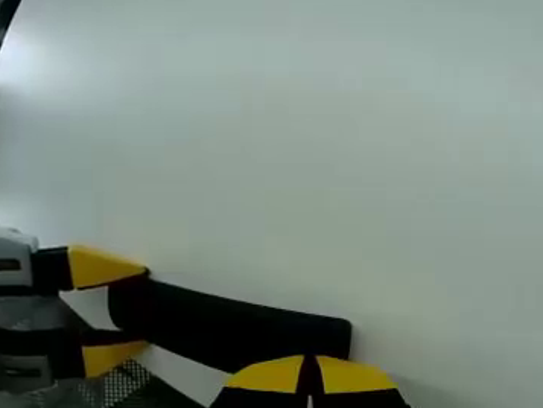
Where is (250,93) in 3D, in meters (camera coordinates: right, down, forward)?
(-0.011, -0.054, 0.153)

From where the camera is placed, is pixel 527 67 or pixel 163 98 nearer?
pixel 527 67

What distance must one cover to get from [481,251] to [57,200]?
30.8 centimetres

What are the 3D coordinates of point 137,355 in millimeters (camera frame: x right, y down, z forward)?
(-92, 99, 184)

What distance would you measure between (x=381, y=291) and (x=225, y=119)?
110 millimetres

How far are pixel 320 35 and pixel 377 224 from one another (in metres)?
0.092

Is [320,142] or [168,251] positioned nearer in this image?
[320,142]

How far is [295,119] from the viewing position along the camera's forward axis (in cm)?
14.1

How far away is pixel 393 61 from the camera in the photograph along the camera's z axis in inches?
4.81

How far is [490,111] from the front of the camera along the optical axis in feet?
0.339

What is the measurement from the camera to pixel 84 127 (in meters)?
0.225

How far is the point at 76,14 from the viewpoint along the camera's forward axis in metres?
0.267

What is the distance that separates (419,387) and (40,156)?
0.366 metres

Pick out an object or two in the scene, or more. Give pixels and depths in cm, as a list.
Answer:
- remote control (238, 320): 13.4 cm
- broad white tabletop (405, 121): 12.0 cm

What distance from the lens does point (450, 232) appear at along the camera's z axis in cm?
11.0

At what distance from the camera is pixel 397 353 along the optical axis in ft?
0.380

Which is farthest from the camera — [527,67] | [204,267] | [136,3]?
[136,3]

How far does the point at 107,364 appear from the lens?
6.08 inches
